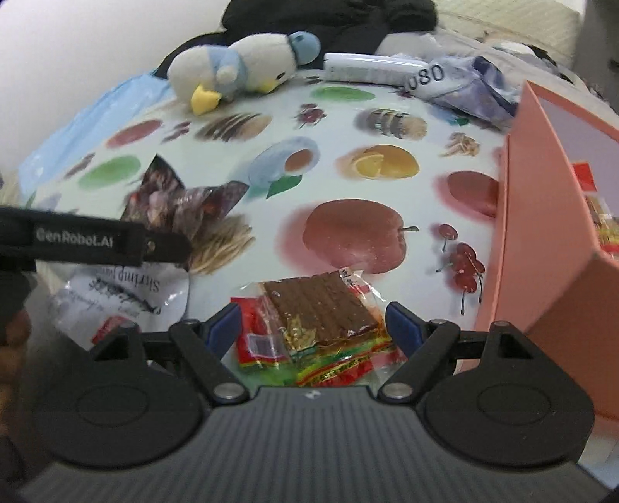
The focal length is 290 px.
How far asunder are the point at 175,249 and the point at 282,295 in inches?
3.02

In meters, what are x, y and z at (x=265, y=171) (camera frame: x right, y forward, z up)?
(-0.050, 0.288, 0.071)

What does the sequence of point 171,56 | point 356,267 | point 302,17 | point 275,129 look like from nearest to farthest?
1. point 356,267
2. point 275,129
3. point 302,17
4. point 171,56

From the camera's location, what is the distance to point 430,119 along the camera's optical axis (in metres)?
0.379

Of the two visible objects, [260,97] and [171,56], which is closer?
[260,97]

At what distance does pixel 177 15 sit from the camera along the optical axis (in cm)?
105.4

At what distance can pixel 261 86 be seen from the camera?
43.2 cm

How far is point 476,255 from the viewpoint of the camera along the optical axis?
0.208 meters

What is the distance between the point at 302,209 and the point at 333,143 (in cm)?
12.3

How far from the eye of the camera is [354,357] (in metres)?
0.129

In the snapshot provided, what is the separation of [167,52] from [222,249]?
1.529 metres

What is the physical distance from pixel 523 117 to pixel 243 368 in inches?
13.14

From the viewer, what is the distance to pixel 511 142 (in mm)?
268

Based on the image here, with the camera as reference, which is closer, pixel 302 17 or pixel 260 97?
pixel 260 97

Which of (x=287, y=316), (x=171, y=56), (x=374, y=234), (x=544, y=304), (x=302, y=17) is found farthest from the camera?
(x=171, y=56)

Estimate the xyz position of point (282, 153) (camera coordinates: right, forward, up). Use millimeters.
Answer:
(-35, 311, 97)

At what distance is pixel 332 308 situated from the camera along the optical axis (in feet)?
0.470

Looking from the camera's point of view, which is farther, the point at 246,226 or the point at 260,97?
the point at 260,97

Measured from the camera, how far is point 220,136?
35.1 centimetres

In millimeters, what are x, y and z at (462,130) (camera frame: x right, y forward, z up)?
(221, 363, 164)

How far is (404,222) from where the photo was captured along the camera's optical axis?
0.769ft

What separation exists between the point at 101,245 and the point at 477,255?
0.257 metres

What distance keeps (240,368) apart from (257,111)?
37.9 cm
